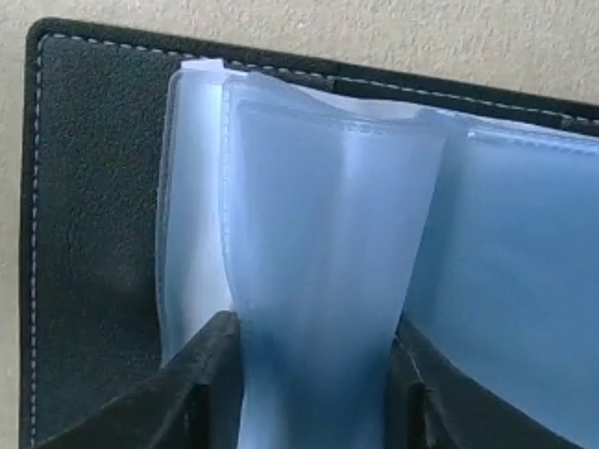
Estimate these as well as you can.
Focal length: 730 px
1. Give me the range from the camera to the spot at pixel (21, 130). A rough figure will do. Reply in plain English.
Close to 15 centimetres.
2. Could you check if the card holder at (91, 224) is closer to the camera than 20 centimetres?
Yes
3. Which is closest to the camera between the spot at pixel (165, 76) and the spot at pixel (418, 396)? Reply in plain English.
the spot at pixel (418, 396)
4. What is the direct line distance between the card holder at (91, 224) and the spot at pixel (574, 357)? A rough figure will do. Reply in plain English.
That's roughly 10 centimetres.
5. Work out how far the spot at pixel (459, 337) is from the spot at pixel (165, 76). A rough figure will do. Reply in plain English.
roughly 8 centimetres
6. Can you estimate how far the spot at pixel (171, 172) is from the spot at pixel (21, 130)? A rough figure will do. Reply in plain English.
They're about 3 centimetres apart.
